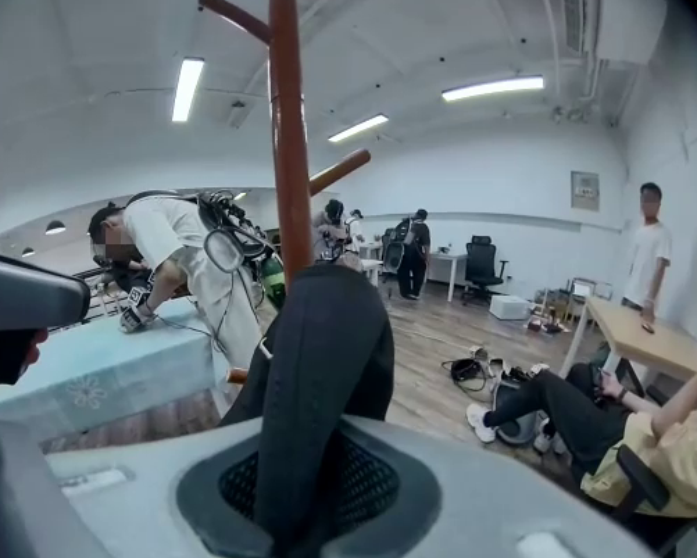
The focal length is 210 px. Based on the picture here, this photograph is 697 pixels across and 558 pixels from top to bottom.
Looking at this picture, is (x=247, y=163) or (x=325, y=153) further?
(x=325, y=153)

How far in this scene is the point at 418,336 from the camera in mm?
2218

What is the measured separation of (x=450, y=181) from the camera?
3.568 m

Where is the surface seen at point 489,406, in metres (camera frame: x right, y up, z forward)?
(1.030, -0.854, 1.210)

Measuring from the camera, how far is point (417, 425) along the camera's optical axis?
1114 millimetres

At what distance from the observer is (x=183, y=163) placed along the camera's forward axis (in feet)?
9.057

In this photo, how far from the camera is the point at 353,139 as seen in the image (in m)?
4.128

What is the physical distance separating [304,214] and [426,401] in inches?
61.81

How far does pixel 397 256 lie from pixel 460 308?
3.970ft

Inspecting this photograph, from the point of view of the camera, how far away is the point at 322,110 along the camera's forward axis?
3227 millimetres

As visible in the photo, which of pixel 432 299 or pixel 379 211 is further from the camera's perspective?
pixel 379 211

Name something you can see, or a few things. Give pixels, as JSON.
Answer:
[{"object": "black cap", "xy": [321, 367]}]

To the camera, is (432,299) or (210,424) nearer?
(210,424)

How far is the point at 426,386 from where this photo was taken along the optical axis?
4.788 feet

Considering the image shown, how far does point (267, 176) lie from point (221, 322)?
3.902 metres

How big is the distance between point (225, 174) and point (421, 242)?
3.536 metres

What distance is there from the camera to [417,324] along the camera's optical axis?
8.257 feet

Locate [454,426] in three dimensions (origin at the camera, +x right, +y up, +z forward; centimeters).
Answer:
(70.2, -89.9, 108.3)
